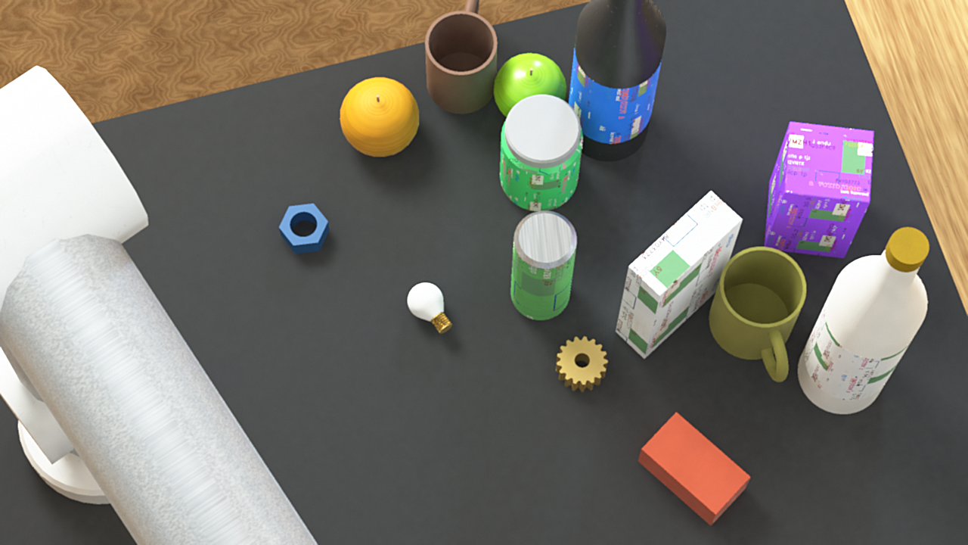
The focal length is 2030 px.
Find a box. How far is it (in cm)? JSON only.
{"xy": [677, 274], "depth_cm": 166.7}
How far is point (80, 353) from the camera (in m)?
1.098
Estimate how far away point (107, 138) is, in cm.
188.3
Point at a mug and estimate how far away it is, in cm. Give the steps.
Pixel: (461, 60)
Endpoints: (460, 10), (460, 113)
Size in pixels = 113 - 10 = 103 px
Actual size ~ 9.7 cm
Depth = focal length * actual size / size in pixels = 2030 * 9.7 / 103 = 191.2 cm
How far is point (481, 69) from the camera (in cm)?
182.3
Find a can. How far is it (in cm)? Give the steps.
Pixel: (542, 265)
Endpoints: (513, 263), (572, 267)
Size in pixels = sqrt((572 - 513)**2 + (267 - 263)**2) = 59 px
Actual size ~ 5.1 cm
Depth = focal length * actual size / size in pixels = 2030 * 5.1 / 59 = 175.5 cm
